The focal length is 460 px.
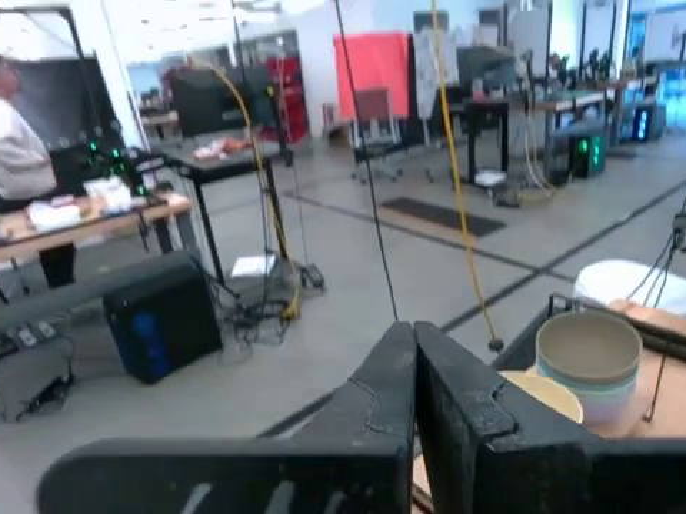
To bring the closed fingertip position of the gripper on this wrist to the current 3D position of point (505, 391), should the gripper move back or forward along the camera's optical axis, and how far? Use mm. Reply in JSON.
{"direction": "back", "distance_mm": 42}

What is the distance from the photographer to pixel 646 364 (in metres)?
0.874

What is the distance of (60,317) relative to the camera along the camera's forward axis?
2.538 meters

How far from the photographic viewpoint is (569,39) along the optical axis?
498.9cm

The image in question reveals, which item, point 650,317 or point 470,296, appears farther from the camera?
point 470,296

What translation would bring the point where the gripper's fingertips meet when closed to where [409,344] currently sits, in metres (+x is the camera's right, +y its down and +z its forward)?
(-0.005, -0.003, -0.021)

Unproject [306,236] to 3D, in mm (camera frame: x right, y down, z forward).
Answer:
(-310, -179, 4090)

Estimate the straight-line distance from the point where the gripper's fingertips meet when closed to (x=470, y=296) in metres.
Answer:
2.896

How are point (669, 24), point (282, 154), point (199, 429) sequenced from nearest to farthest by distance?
point (199, 429) < point (282, 154) < point (669, 24)

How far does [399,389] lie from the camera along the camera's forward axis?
0.069m

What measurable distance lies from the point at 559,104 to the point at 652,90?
1.766 meters

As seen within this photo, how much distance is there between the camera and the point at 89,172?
268.8 centimetres

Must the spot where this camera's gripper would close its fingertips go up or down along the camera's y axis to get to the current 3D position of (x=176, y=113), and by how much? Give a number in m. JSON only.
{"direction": "up", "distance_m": 0.819}

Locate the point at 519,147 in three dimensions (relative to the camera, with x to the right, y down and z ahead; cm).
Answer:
(189.8, -117.2, 484.9)

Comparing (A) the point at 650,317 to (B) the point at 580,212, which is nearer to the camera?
(A) the point at 650,317

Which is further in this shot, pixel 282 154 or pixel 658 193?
pixel 658 193

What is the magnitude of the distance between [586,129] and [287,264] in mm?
3454

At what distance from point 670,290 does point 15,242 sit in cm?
272.0

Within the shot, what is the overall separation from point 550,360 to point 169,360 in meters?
2.159

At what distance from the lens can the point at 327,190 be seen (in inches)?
206.32

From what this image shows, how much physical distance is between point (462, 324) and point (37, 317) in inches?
84.90

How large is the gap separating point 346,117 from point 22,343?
4.459 m

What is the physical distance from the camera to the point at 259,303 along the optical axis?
2960 millimetres

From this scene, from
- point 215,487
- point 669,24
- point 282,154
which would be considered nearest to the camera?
point 215,487

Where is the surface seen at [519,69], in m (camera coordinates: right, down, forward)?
(1.687, -1.793, 4.309)

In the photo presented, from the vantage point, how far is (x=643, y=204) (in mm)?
3935

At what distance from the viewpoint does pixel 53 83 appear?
296.1 centimetres
